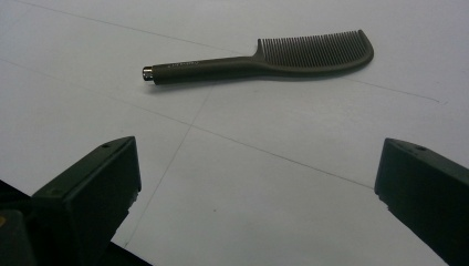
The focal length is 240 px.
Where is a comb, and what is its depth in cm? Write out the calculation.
Pixel: (266, 58)
Edge pixels: (144, 69), (371, 48)
Size in the image = √((371 - 144)² + (69 - 48)²) = 228 px
Physical size ≈ 21.6 cm
Depth = focal length · physical size / size in the image = 240 · 21.6 / 228 = 22.7 cm
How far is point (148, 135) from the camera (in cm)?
21.7
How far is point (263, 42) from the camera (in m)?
0.246
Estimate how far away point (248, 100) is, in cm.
22.1
